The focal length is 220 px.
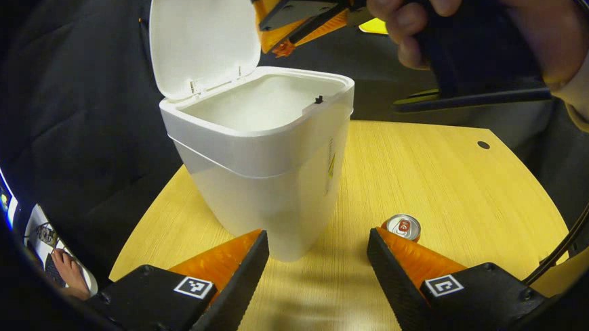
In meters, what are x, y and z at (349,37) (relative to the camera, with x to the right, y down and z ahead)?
(0.138, -0.388, 0.471)

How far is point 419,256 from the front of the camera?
96mm

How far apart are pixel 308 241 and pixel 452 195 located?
345 millimetres

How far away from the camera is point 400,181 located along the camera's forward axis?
17.61 inches

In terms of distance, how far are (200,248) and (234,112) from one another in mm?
280

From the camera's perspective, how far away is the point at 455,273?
2.57 inches

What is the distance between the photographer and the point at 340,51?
0.498m

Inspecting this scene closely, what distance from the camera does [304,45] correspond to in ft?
1.635

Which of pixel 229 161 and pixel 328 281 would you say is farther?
pixel 328 281

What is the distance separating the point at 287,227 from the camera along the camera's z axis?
23.7 centimetres

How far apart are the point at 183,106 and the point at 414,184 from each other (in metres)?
0.474

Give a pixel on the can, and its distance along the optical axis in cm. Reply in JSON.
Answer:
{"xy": [401, 227], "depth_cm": 26.1}

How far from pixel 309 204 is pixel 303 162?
0.081 m

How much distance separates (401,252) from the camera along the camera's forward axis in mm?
106

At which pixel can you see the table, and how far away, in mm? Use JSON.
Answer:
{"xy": [431, 181], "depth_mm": 435}

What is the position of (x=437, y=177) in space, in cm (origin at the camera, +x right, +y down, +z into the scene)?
(34.2, 4.2, 44.2)

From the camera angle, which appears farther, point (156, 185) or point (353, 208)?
point (156, 185)

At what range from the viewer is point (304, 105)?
32.6 cm

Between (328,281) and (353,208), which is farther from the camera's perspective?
(353,208)
